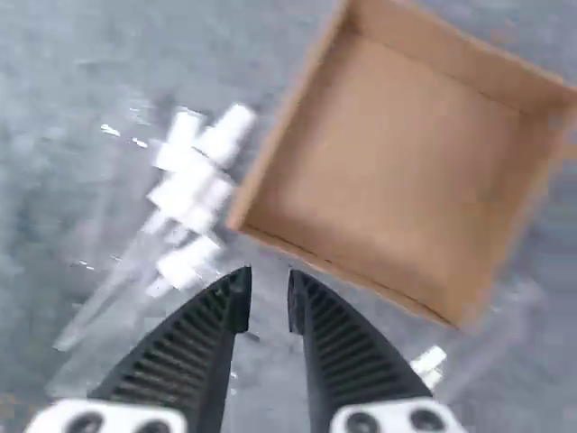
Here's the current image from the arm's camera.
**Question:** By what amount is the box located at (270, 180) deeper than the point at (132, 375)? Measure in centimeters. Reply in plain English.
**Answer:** Estimated 20.1 cm.

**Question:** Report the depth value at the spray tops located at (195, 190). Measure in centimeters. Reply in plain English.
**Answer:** It's roughly 28.3 cm from the lens.

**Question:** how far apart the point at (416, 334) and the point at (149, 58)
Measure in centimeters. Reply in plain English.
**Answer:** I get 26.9 cm.

